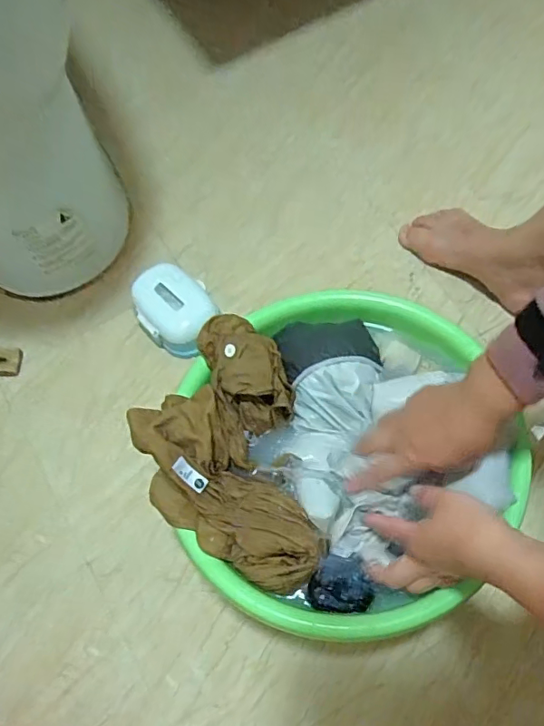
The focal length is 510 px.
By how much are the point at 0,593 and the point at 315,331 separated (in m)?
0.487

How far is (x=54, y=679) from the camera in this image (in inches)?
20.75

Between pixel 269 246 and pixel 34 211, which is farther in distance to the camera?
pixel 269 246

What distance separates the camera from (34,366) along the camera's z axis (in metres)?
0.733

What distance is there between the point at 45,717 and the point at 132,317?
51.7 cm

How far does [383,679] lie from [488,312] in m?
0.499

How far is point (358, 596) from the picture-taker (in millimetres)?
450

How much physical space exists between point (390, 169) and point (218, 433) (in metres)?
0.523

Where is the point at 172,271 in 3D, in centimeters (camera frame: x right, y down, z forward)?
(-13.1, -10.9, 74.5)

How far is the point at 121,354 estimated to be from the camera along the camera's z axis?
0.730 meters

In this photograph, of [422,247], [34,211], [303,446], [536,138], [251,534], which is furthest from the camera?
[536,138]

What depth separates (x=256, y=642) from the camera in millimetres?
529

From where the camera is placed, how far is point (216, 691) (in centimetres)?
51.2

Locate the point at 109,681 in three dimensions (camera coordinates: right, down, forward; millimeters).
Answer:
(-188, 361, 521)

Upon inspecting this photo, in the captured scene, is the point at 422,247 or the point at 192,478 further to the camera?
the point at 422,247

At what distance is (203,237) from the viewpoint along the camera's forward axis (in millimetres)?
832

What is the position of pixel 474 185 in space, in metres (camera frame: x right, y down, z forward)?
(0.293, -0.239, 0.804)

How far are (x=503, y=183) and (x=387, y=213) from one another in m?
0.164

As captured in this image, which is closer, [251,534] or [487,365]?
[487,365]

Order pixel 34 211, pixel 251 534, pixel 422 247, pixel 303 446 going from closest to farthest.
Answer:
pixel 251 534 < pixel 303 446 < pixel 34 211 < pixel 422 247

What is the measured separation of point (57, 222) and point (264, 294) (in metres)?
0.272

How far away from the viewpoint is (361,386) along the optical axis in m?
0.543

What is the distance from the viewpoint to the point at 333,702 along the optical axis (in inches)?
19.42
